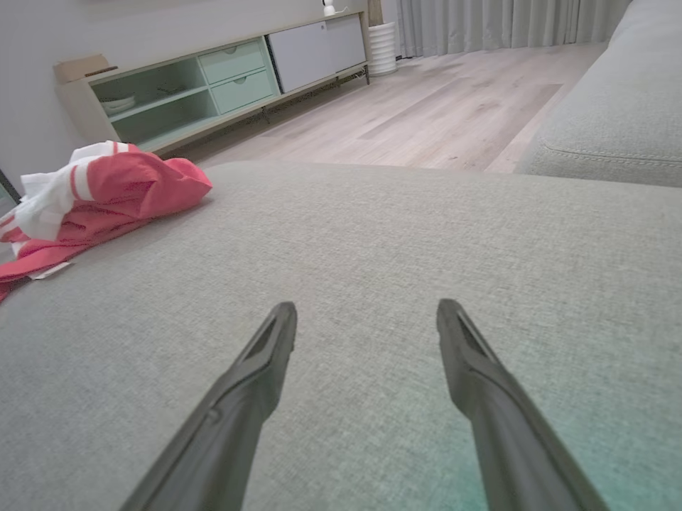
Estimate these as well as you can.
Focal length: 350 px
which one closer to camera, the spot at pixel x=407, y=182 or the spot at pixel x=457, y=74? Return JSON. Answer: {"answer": "spot at pixel x=407, y=182"}
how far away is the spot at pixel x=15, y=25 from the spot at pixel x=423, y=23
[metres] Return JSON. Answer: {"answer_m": 3.08}
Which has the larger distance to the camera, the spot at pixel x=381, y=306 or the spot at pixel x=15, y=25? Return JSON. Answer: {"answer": "spot at pixel x=15, y=25"}
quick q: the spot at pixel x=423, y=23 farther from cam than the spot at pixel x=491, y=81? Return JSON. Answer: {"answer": true}
